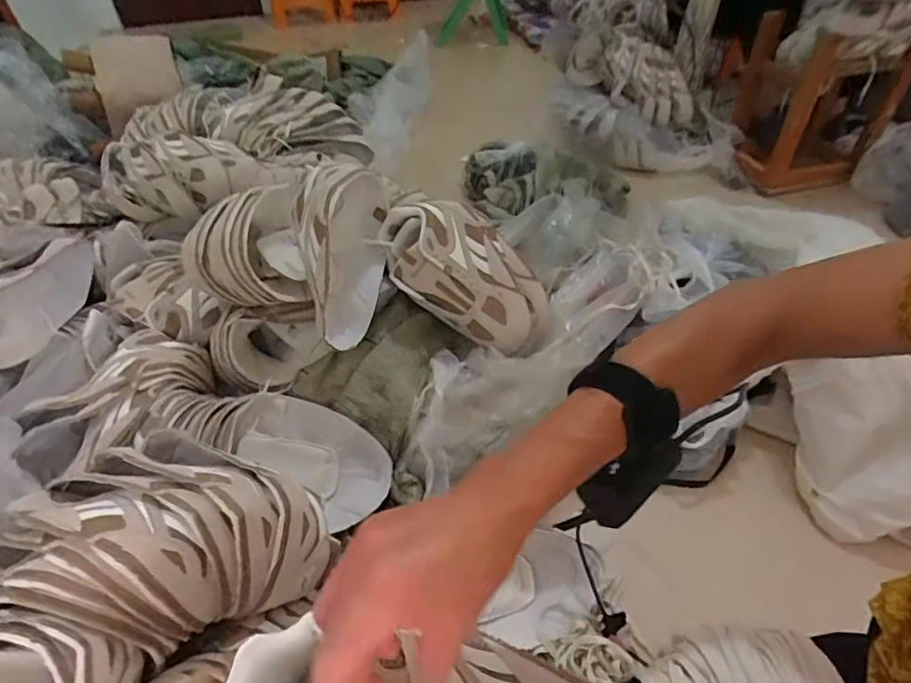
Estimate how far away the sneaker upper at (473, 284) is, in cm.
84.8
